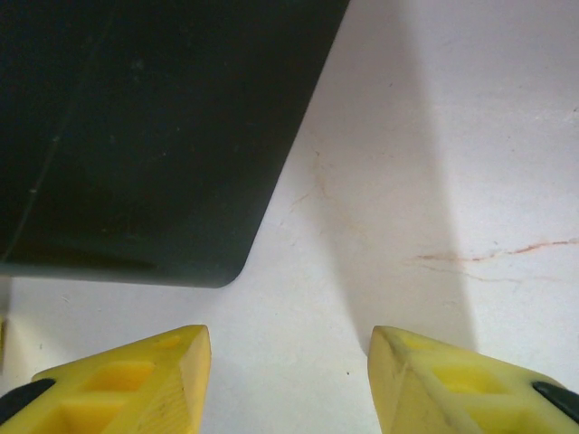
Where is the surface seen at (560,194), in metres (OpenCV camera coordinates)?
(0.066, -0.005, 0.085)

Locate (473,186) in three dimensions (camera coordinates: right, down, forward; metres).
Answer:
(0.049, -0.008, 0.093)

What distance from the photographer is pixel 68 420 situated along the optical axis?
6.0 centimetres

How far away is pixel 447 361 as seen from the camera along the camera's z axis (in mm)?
72

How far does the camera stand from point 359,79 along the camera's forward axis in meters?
0.114

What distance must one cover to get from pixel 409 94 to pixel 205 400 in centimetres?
11.4

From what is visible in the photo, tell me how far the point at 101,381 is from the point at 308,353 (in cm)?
5.4

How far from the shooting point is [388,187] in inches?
4.03

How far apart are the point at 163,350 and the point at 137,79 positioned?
5.5 cm

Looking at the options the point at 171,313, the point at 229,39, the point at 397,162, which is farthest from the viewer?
the point at 171,313

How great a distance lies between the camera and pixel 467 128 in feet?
0.318

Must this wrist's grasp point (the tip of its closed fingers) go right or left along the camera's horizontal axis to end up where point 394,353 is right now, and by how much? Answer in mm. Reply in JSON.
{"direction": "right", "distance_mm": 22}

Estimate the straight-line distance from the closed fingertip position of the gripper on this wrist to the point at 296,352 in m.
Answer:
0.011

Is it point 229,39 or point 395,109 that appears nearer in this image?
point 229,39

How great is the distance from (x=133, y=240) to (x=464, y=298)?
7.9cm

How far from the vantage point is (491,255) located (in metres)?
0.088

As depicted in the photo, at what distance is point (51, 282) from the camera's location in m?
0.154

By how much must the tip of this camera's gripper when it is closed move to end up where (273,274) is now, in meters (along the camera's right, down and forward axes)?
(-0.006, -0.016, 0.018)

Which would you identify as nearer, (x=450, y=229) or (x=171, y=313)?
(x=450, y=229)

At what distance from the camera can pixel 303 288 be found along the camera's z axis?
10.6 cm

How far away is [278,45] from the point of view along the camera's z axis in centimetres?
9.2

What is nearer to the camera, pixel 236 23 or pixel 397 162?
pixel 236 23

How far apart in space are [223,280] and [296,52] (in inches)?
2.79

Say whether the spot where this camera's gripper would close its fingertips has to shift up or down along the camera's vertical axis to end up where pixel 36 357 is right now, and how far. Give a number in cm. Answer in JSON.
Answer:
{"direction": "down", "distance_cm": 2.6}

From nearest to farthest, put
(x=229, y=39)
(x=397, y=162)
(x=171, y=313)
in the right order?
1. (x=229, y=39)
2. (x=397, y=162)
3. (x=171, y=313)

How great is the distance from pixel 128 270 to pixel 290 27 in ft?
0.243

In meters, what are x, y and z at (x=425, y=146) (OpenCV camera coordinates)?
(0.039, -0.020, 0.101)
